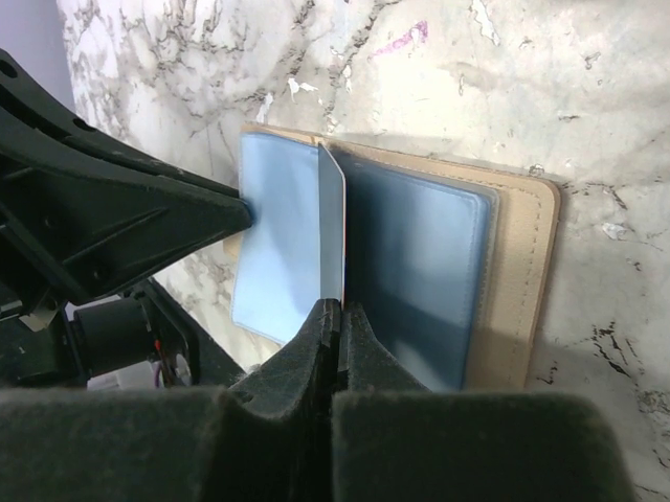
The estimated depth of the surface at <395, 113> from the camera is 14cm.
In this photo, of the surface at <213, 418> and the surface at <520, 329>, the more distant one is the surface at <520, 329>.
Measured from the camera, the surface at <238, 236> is 25cm away.
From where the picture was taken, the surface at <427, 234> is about 13cm away.
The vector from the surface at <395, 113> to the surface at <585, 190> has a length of 6cm.
